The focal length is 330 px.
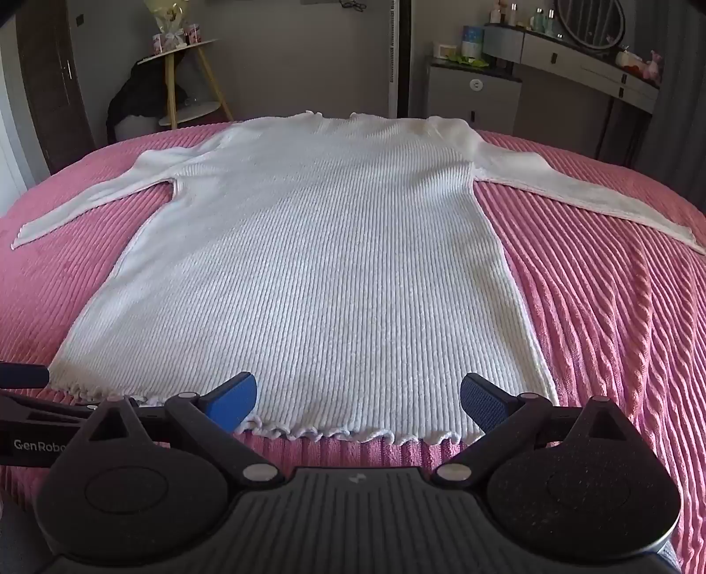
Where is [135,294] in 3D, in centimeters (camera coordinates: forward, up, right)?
(25.4, 0.5, -20.4)

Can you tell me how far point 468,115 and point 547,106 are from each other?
2.167 ft

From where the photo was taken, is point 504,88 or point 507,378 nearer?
point 507,378

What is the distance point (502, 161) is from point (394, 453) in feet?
1.36

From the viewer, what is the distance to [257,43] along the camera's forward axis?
1.40 m

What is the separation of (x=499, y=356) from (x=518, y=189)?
0.27 m

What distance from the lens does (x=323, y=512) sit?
0.152 feet

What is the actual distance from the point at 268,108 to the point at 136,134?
33.89 inches

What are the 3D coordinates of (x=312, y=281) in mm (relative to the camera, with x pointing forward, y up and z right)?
(266, 14, -36)

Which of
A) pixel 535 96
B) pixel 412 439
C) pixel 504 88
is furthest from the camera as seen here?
pixel 535 96

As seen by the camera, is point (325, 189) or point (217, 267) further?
point (325, 189)

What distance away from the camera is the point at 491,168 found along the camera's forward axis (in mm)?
399

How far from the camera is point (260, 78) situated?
1577 millimetres

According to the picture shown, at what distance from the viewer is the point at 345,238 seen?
29.7 centimetres

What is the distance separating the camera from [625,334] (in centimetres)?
22.4

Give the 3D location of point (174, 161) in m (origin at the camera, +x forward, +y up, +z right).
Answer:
(0.425, 0.216, -0.286)

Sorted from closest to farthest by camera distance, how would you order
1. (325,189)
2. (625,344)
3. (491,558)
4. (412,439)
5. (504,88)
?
(491,558) → (412,439) → (625,344) → (325,189) → (504,88)

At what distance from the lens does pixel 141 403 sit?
189mm

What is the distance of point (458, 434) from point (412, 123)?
0.49 meters

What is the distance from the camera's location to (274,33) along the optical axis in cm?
135.4

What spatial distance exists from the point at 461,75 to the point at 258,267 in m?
1.30

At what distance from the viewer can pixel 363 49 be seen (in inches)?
55.47

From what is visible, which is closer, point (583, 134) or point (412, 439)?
point (412, 439)
